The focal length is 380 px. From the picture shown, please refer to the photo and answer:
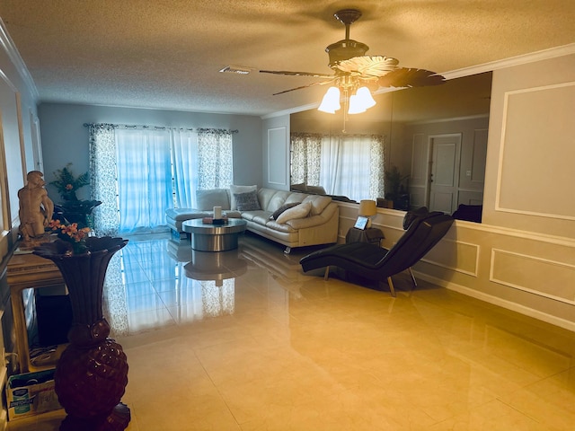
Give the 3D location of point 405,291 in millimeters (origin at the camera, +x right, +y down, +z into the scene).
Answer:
(1342, 862, 4371)

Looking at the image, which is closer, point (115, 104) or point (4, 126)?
point (4, 126)

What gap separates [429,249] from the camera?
4082 mm

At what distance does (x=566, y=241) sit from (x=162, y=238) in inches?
243

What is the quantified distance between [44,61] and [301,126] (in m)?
4.22

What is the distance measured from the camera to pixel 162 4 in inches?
95.5

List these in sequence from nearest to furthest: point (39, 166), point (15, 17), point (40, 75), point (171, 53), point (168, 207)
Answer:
point (15, 17), point (171, 53), point (40, 75), point (39, 166), point (168, 207)

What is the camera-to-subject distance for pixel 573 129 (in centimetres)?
333

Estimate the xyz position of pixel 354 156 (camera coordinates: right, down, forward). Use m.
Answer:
(1.05, -0.92, 6.04)

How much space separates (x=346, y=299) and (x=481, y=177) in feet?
6.34

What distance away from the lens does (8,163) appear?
3029mm

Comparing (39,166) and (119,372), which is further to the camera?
(39,166)

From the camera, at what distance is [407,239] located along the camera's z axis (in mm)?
3865

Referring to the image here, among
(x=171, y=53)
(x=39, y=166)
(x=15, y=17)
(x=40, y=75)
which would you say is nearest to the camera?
(x=15, y=17)

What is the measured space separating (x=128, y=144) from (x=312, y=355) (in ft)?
19.7

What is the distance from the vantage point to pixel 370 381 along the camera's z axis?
8.52 ft

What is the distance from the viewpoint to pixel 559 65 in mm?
3385

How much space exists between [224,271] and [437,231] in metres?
2.71

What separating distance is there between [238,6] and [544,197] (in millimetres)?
3130

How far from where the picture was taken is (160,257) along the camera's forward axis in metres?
5.86

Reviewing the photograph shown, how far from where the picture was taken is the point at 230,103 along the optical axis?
6.66m

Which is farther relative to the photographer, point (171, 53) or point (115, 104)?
point (115, 104)

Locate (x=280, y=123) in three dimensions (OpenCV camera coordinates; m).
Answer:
(-0.14, -1.88, 7.85)
